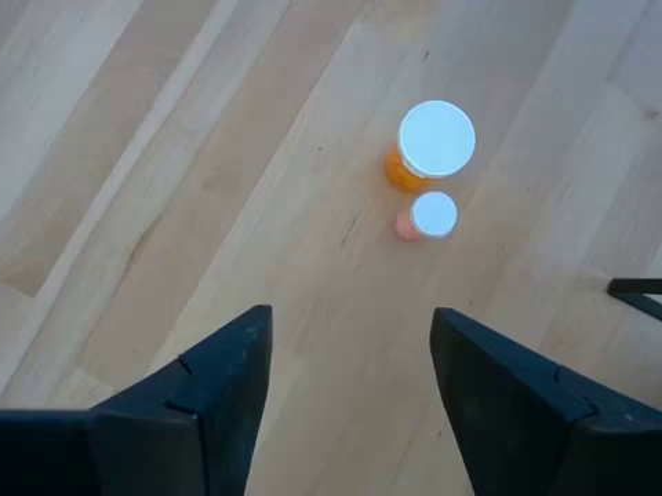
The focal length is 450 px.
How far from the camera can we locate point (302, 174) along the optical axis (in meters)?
0.327

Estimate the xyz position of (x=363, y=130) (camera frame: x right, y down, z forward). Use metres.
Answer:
(0.024, -0.087, 0.333)

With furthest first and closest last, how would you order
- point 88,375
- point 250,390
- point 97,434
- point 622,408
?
point 88,375, point 250,390, point 622,408, point 97,434

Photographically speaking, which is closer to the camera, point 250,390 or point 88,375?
point 250,390

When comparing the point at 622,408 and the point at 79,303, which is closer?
the point at 622,408

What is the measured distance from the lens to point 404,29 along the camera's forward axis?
0.343 m

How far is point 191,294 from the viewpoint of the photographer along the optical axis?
313 mm

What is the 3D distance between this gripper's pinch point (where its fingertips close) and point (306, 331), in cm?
21.1

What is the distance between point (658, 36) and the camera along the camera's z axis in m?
0.356

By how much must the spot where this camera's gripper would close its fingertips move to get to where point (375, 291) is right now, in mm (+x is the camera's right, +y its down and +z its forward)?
(26, 11, 213)

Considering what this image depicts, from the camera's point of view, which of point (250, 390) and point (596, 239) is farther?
point (596, 239)

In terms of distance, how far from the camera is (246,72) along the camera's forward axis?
1.087 feet

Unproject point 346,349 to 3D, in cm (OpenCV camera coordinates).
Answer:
(1.1, 7.2, 31.7)

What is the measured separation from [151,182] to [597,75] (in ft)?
1.141

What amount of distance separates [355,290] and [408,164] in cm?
10.1

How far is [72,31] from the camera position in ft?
1.068

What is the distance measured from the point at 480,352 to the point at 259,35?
32.1 cm

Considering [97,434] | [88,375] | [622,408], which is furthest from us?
[88,375]

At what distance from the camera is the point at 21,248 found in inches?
12.10

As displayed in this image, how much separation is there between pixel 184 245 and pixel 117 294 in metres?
0.057

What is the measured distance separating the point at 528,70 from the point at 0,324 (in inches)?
16.93

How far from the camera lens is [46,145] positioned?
1.036 ft

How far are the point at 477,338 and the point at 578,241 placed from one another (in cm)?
29.3

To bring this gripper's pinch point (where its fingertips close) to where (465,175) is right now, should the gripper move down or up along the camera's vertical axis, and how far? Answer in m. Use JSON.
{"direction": "up", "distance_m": 0.074}

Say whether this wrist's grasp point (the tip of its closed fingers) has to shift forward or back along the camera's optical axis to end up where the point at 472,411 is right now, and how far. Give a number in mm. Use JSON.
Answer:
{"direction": "back", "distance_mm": 25}

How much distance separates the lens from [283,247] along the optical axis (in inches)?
12.62

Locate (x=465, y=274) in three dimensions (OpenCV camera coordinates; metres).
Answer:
(0.097, 0.020, 0.328)
